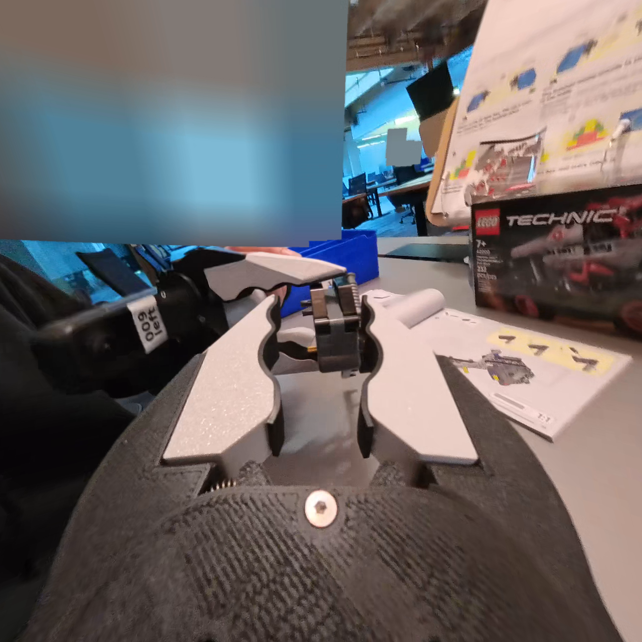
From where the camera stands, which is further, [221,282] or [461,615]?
[221,282]

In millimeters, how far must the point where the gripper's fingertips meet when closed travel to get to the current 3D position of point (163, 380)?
174

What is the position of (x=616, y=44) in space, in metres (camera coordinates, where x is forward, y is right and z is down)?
(0.308, 0.338, -0.317)

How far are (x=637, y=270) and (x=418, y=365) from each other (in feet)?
0.94

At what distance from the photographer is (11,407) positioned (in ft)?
0.59

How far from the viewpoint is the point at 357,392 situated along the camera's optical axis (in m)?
0.30

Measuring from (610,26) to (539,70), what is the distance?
70 mm

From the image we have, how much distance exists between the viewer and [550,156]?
0.36 m

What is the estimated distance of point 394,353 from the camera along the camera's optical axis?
0.09 meters

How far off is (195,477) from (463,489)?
0.06 metres

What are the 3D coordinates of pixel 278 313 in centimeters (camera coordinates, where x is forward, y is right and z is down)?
(12.5, -2.0, -0.4)

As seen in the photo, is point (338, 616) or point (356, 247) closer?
point (338, 616)

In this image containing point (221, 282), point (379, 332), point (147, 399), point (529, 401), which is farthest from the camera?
point (147, 399)

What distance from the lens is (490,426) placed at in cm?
6.9

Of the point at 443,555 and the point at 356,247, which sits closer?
the point at 443,555

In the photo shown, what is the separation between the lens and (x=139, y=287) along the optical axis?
1.29 metres

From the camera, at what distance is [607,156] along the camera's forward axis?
0.31m

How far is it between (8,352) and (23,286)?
0.362 ft

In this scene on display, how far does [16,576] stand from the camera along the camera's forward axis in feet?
0.49

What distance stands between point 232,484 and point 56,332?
0.15m

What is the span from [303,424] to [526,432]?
7.55 inches

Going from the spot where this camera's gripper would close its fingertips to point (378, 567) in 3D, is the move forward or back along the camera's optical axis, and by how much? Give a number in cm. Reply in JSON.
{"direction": "back", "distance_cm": 11.0}

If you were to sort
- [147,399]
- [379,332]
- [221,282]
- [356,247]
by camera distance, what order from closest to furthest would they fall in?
[379,332]
[221,282]
[147,399]
[356,247]

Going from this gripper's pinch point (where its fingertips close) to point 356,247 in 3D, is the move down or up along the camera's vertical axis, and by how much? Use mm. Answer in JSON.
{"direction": "up", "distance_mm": 139}

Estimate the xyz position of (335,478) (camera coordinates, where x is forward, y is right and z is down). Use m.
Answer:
(0.217, 0.012, 0.127)

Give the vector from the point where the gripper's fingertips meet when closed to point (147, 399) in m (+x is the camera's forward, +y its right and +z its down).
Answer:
(0.284, -0.281, 0.142)

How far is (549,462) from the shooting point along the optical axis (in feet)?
0.60
